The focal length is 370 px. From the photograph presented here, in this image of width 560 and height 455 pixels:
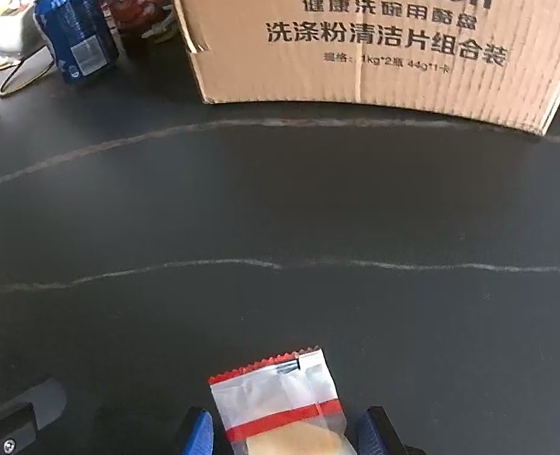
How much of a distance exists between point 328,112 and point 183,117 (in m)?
0.097

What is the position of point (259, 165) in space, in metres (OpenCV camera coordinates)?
(-0.011, -0.034, 0.201)

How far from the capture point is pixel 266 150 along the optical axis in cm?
20.8

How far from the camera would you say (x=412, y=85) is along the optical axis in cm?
20.5

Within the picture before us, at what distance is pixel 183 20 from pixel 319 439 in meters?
0.224

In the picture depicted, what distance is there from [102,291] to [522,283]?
19.6cm

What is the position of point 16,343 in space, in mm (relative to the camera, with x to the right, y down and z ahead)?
(-138, 51, 151)

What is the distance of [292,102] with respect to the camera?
237 mm

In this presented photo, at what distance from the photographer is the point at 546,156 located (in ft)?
0.631

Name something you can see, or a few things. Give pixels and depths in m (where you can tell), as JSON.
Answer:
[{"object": "small clear snack packet", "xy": [290, 443]}, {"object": "black table", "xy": [341, 238], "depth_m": 0.164}, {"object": "blue can", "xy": [76, 31], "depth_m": 0.281}, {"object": "large cardboard box", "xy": [377, 21], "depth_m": 0.176}]

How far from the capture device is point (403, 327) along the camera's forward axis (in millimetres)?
135

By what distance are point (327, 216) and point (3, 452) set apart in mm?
162

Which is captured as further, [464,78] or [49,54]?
[49,54]

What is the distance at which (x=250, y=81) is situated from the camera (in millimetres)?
225

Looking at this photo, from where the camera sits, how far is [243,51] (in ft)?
0.678

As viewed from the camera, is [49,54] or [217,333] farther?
[49,54]

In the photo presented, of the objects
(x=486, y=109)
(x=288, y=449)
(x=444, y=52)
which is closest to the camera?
(x=288, y=449)

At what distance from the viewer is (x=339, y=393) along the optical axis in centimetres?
12.1
